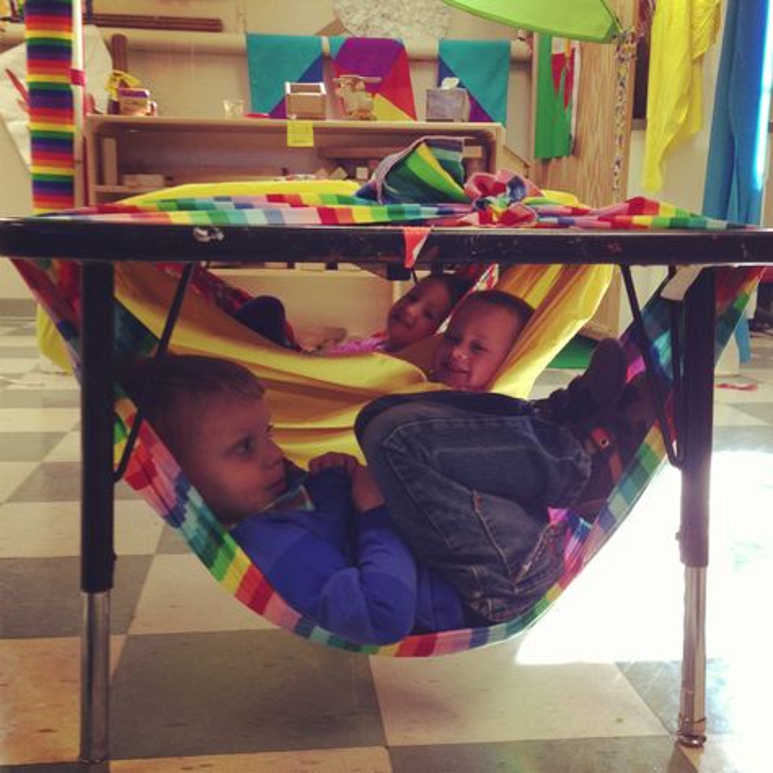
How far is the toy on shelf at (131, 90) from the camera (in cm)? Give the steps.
Edges: (109, 106), (157, 106)
True span ~ 15.5 cm
Span in pixels = 157 - 109 = 48 px
Focal length ~ 950 px
Depth = focal length * true span / span in pixels = 950 * 15.5 / 48 = 306.8 cm
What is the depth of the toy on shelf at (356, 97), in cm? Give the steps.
Edges: (334, 80), (379, 80)
True span ~ 15.2 cm
Span in pixels = 379 - 334 = 45 px
Depth = focal length * true span / span in pixels = 950 * 15.2 / 45 = 320.9 cm
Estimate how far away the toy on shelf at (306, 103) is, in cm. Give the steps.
Edges: (284, 101), (327, 101)
True span ~ 13.9 cm
Span in pixels = 327 - 284 = 43 px
Depth = focal length * true span / span in pixels = 950 * 13.9 / 43 = 307.1 cm
